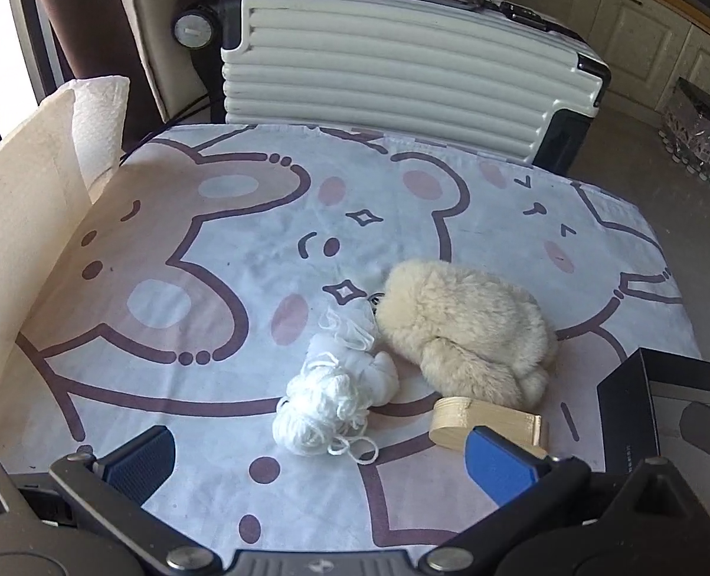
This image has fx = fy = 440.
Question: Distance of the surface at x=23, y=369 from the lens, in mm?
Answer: 311

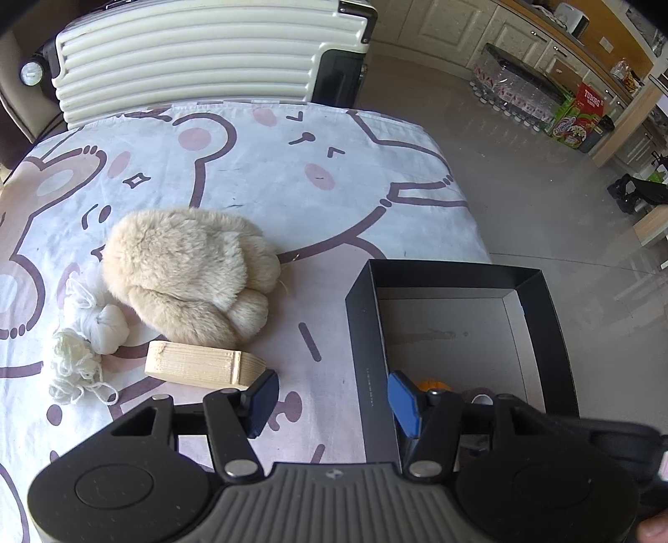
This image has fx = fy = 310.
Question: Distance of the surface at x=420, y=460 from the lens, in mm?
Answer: 64

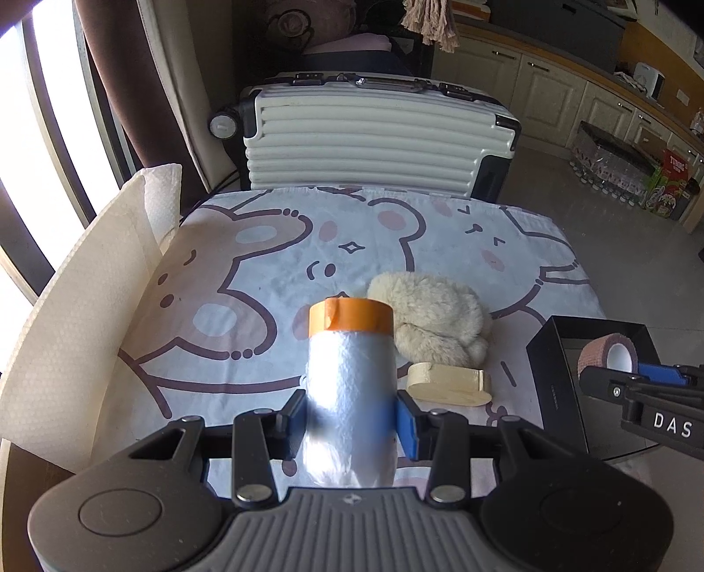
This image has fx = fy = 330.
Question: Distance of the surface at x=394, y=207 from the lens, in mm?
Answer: 530

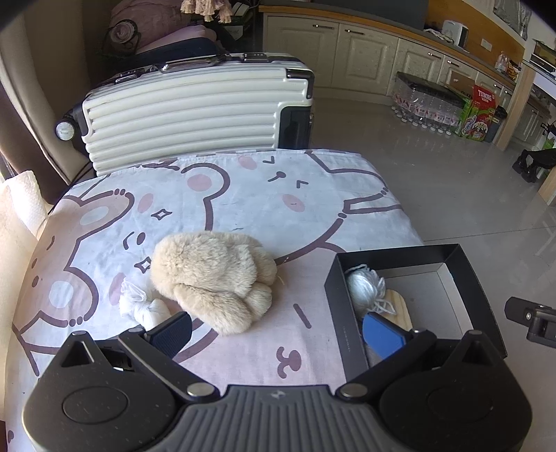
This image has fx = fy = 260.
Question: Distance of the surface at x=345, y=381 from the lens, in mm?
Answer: 261

